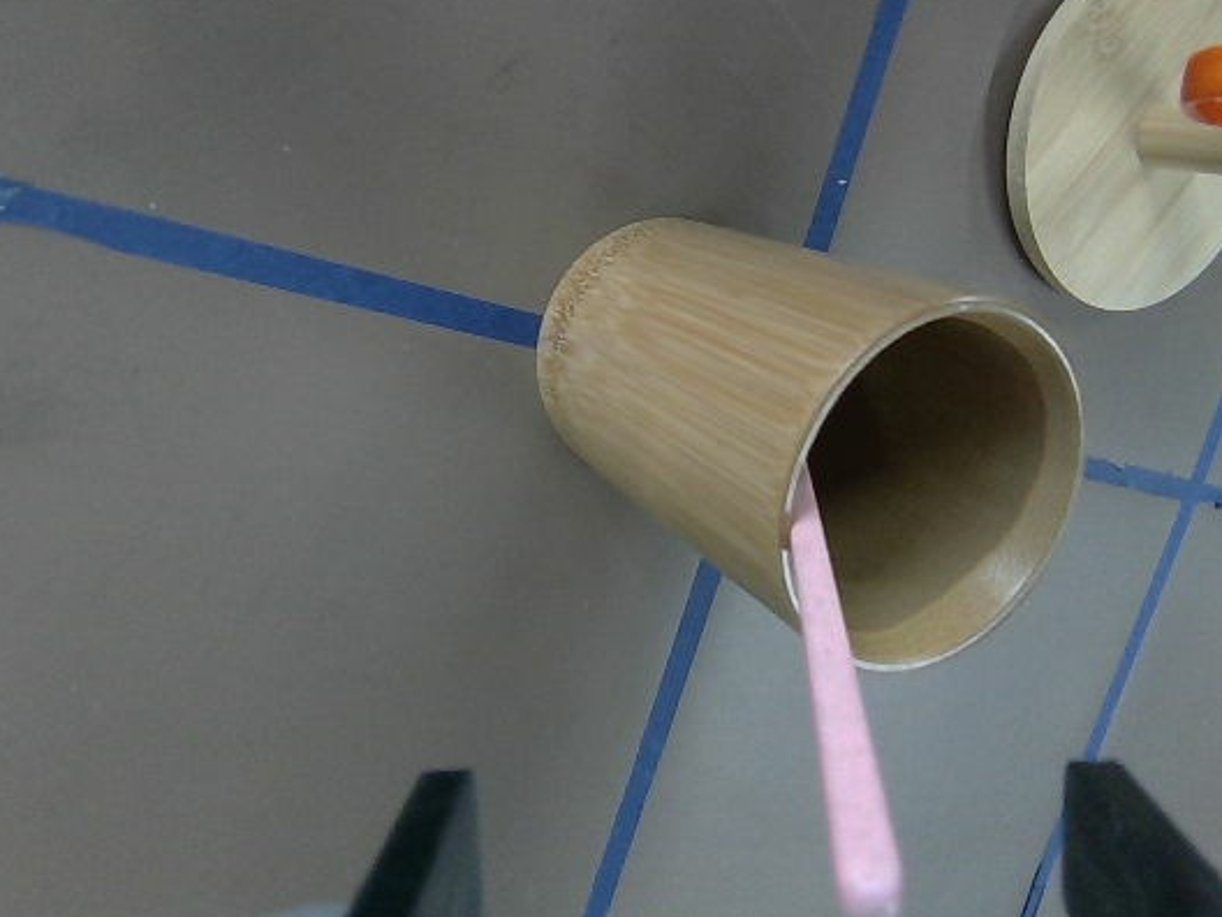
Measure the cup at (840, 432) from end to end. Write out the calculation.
Physical size ≈ 14.7 cm
Edge pixels: (566, 277), (1050, 550)
Apparent size = √((1050 - 566)² + (550 - 277)²) = 556 px
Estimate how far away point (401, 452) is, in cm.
29.7
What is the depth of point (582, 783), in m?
0.358
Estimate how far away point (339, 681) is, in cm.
30.7
